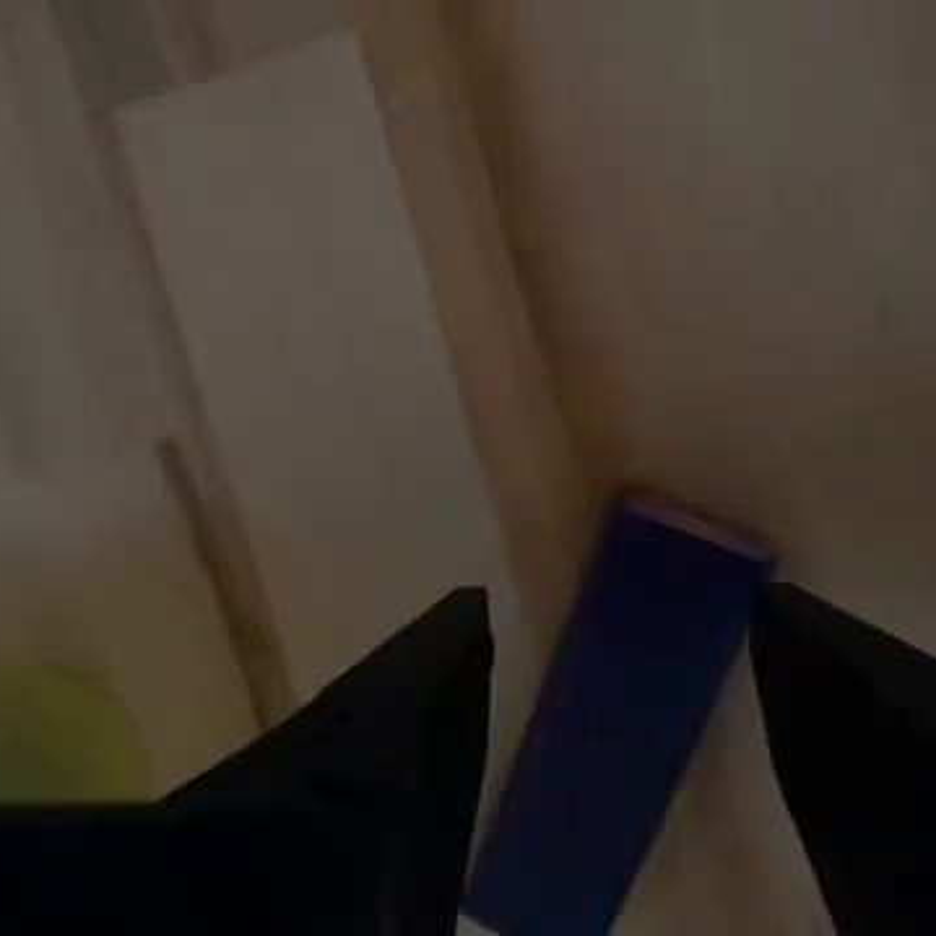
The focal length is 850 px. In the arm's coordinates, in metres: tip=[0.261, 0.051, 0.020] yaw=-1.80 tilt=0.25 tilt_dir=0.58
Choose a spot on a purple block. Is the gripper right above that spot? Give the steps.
Purple block: at (620, 716)
Going straight down, the gripper lands at: (635, 586)
Error right in the picture ≈ -0.002 m
Error up in the picture ≈ -0.019 m
Picture right, in the arm's axes = (cos(yaw), sin(yaw)) = (cos(-1.80), sin(-1.80)) = (-0.227, -0.974)
Picture up, in the arm's axes = (-sin(yaw), cos(yaw)) = (0.974, -0.227)
Move = error right * picture right + error up * picture up = -0.002 * (-0.227, -0.974) + (-0.019) * (0.974, -0.227) = (-0.018, 0.006) m
New position = tip + move = (0.261, 0.051) + (-0.018, 0.006) = (0.243, 0.057) m
Distance to move = sqrt((-0.018)^2 + 0.006^2) = 0.019 m
Lined up (within 0.02 m)? 0.019 < 0.02, so yes
